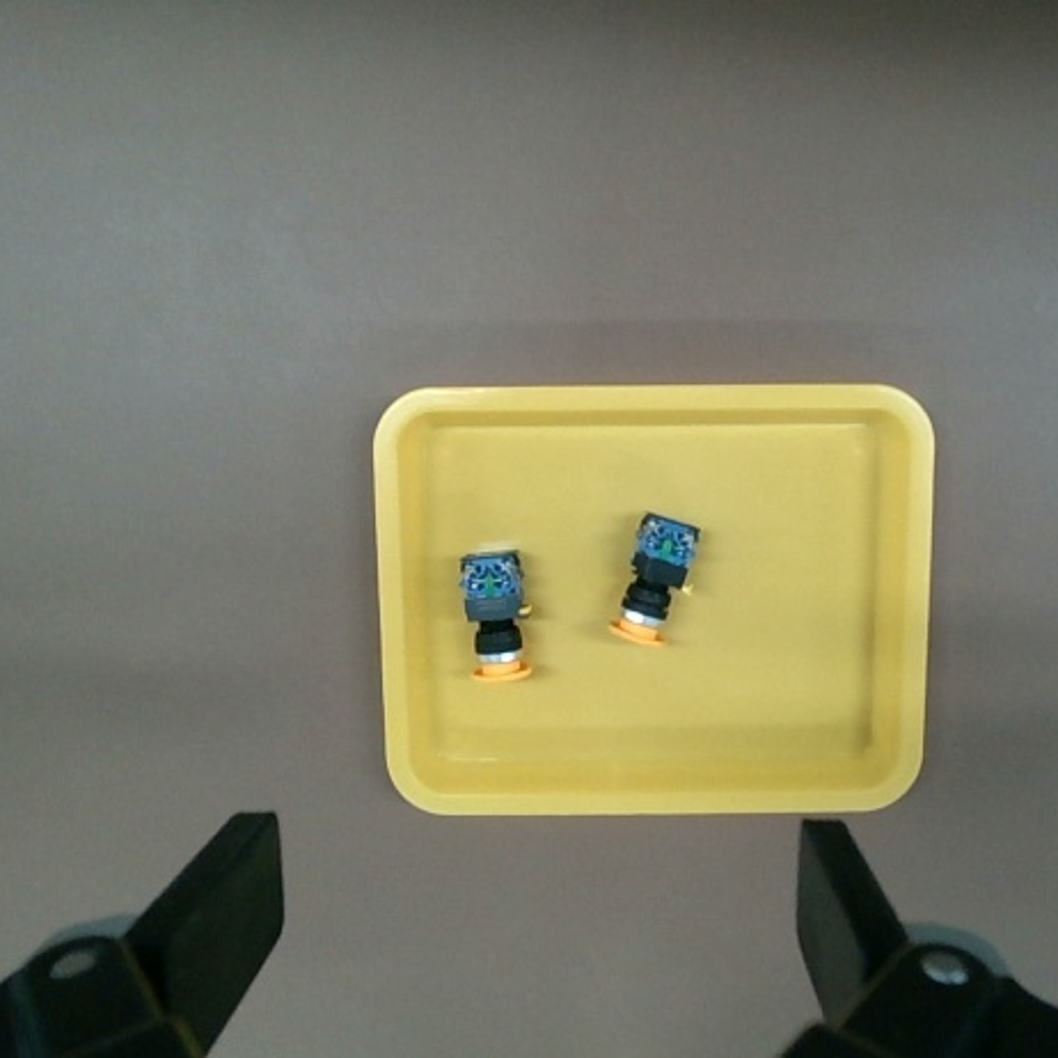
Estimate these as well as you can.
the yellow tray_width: 33 cm
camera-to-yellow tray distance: 58 cm
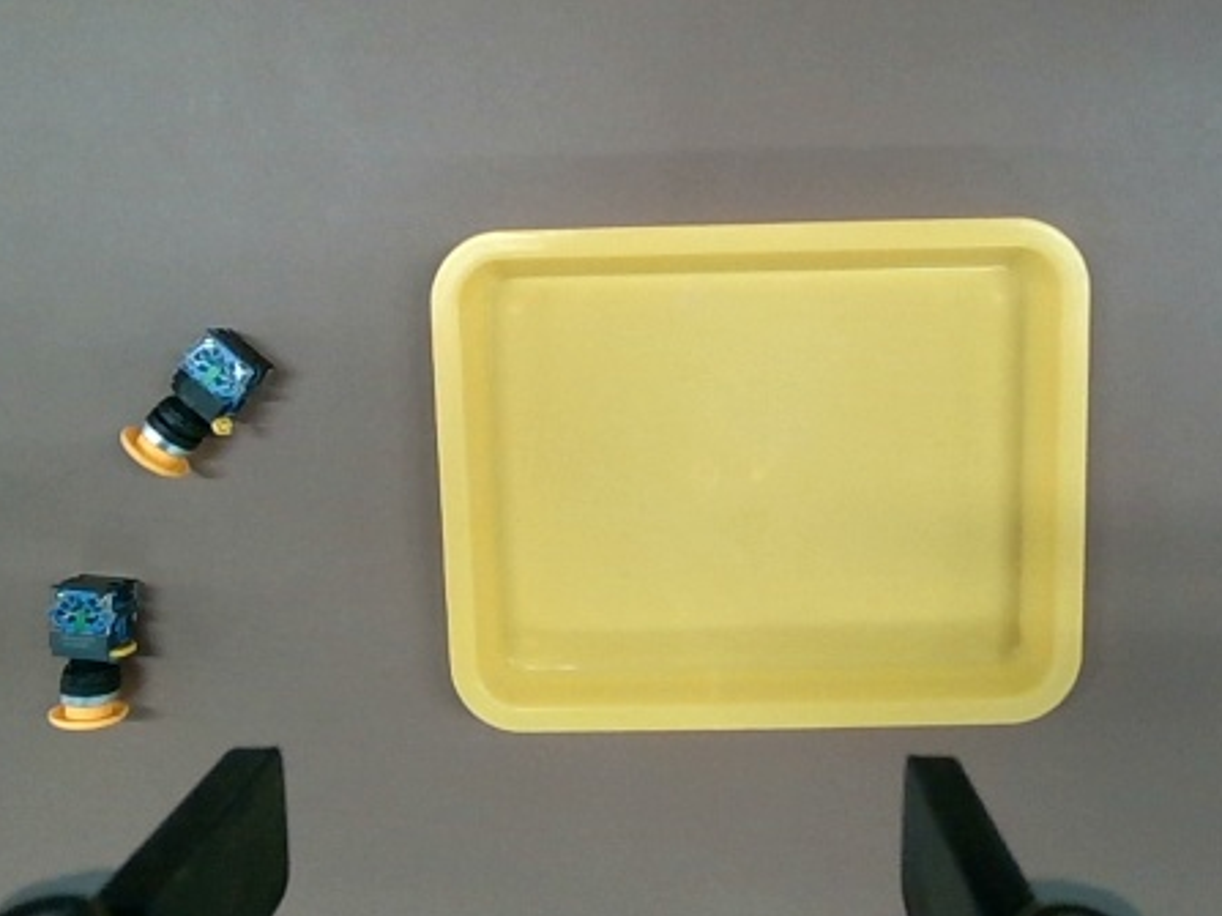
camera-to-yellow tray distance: 57 cm
